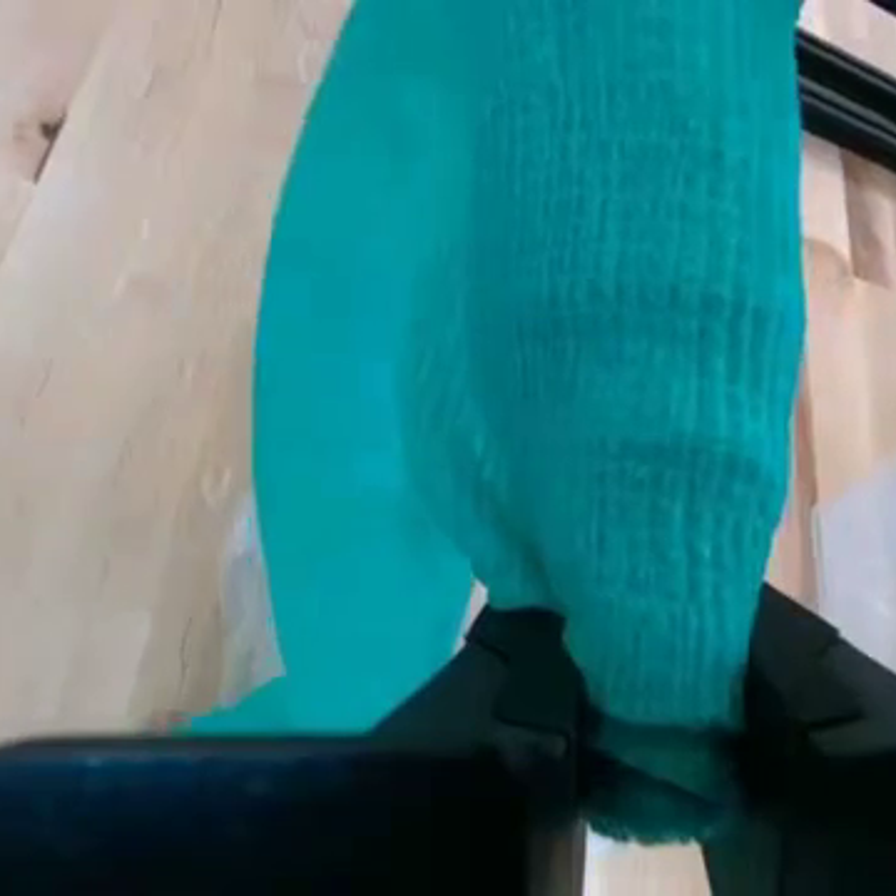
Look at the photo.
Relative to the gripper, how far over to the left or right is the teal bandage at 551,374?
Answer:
The lateral move that lines the hand up with the teal bandage at 551,374 is 1 centimeter to the left.
